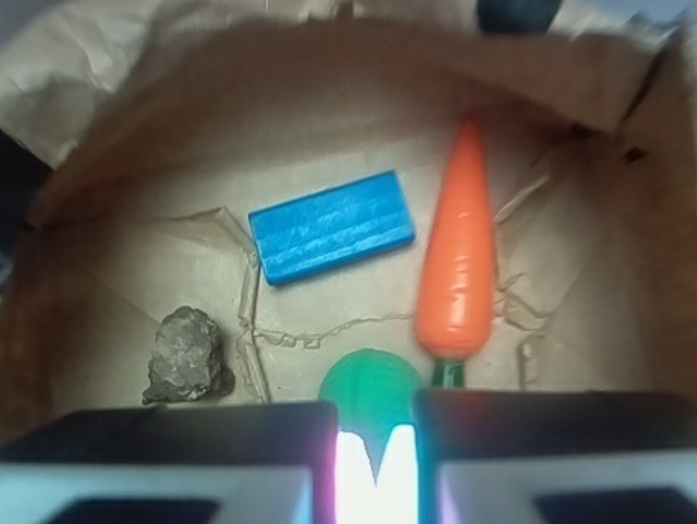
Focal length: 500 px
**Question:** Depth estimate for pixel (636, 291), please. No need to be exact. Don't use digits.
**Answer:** one hundred ninety-nine millimetres

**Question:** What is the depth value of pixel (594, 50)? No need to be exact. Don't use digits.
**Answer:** one hundred five millimetres

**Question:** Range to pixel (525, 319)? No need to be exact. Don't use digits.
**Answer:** two hundred one millimetres

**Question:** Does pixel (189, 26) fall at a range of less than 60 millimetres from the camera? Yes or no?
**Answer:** no

